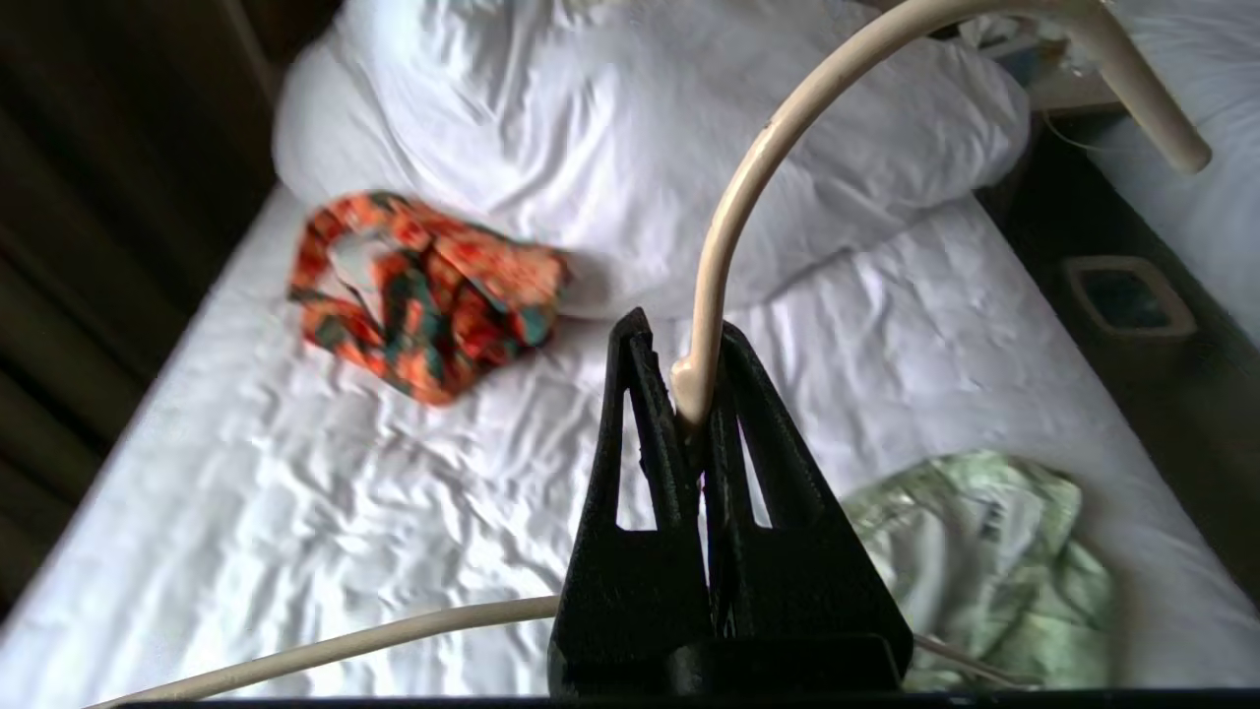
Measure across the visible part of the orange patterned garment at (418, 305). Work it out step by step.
True size ≈ 22.7 cm
Edge pixels: (390, 383), (451, 217)
Size in the image = √((451 - 390)² + (383 - 217)²) = 177 px
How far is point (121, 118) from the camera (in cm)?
145.6
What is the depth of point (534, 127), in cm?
76.0
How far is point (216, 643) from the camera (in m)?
0.590
